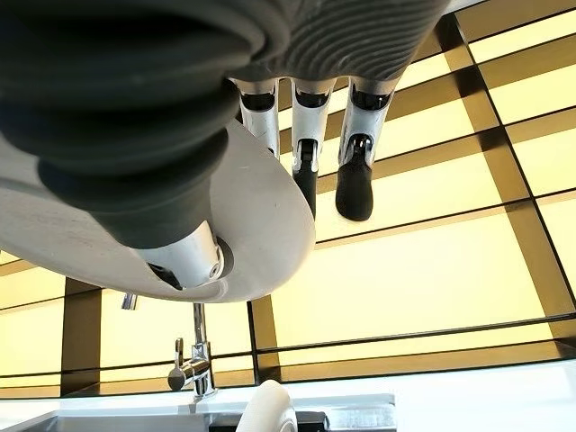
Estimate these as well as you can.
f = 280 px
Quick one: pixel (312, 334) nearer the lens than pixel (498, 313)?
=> Nope
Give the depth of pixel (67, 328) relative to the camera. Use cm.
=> ~104.1 cm
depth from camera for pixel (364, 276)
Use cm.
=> ~78.6 cm
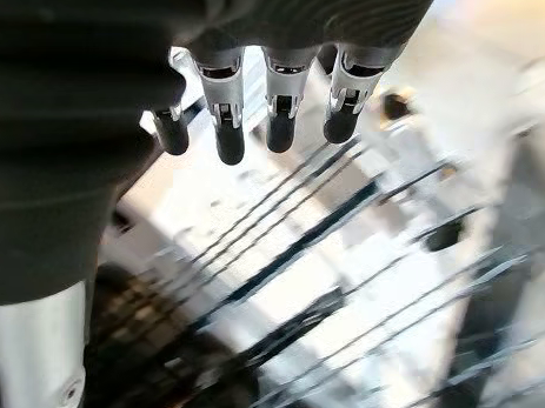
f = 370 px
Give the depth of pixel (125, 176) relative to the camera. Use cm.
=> ~6.7 cm
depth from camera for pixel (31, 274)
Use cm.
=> ~6.7 cm
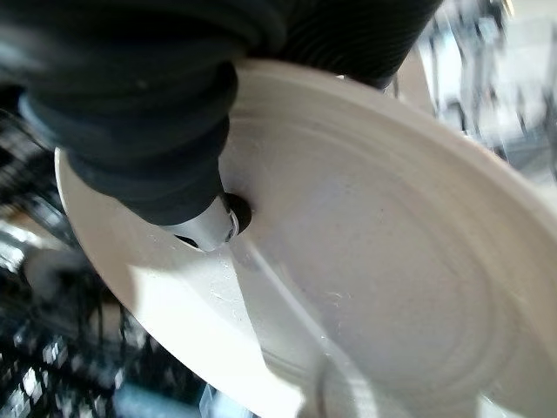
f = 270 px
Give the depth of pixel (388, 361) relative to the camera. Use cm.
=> ~14.1 cm
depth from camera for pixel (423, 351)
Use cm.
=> ~12.4 cm
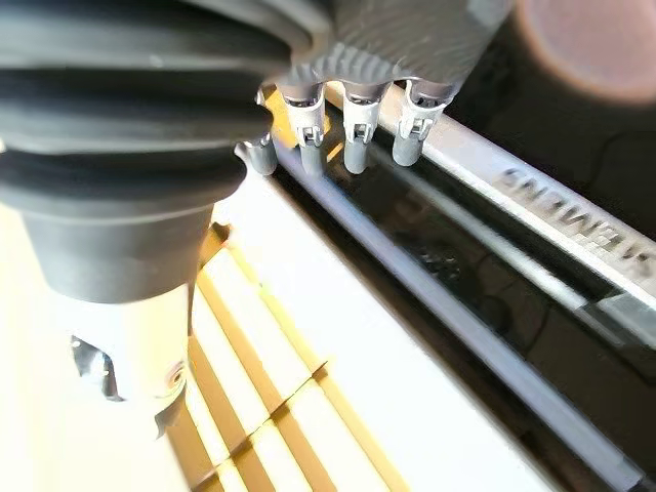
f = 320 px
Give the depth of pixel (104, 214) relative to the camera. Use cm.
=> ~5.7 cm
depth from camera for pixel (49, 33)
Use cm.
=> ~4.1 cm
